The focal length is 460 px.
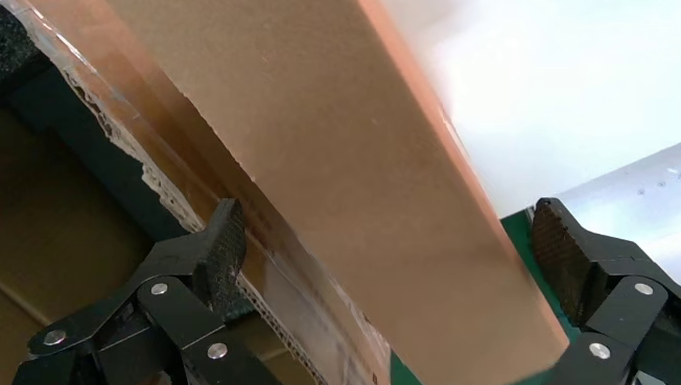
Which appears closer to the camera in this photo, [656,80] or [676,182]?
[656,80]

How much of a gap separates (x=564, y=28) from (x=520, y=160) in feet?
0.387

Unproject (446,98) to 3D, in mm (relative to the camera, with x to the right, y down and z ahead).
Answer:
(92, -82, 393)

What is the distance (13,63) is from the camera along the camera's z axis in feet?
1.152

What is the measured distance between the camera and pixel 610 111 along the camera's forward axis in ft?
1.277

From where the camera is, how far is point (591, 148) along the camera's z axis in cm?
40.6

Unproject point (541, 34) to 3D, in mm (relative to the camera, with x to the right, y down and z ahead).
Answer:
(163, -128, 362)

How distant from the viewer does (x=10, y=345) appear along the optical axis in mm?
388

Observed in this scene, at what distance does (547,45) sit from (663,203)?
25.08 inches

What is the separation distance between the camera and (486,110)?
1.294ft

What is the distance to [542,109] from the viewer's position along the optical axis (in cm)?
39.1

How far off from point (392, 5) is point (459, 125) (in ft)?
0.391

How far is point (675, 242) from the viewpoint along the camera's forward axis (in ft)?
2.734

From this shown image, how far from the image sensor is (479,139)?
0.408m

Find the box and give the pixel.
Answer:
(347, 162)

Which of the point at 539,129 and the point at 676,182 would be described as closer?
the point at 539,129
